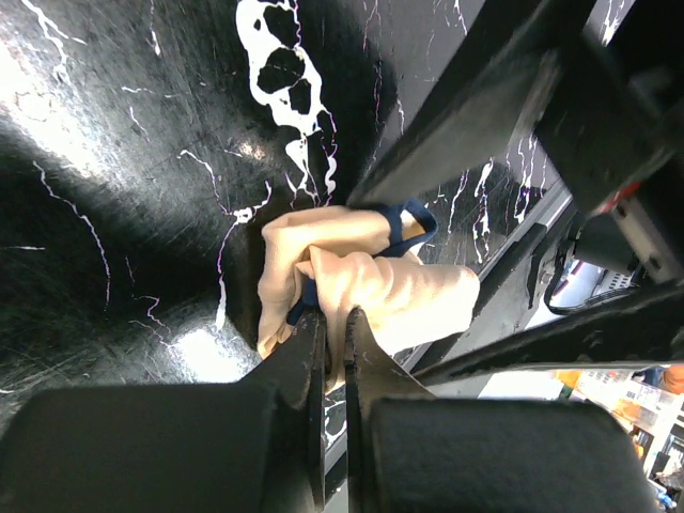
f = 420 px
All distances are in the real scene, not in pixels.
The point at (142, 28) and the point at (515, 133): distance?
Close to 4.8 in.

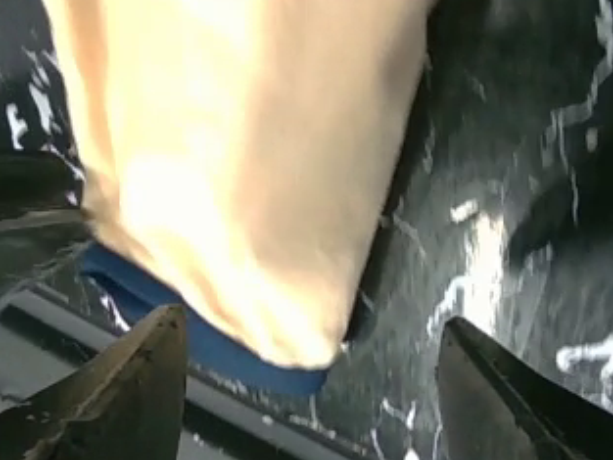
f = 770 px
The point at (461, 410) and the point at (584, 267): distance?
Close to 1.5 in.

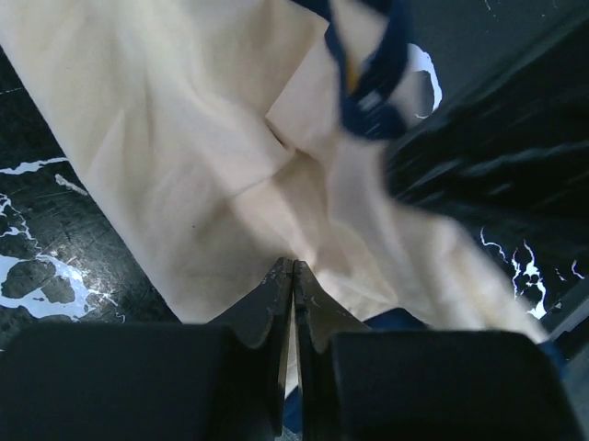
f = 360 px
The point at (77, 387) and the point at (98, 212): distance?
Close to 4.4 in.

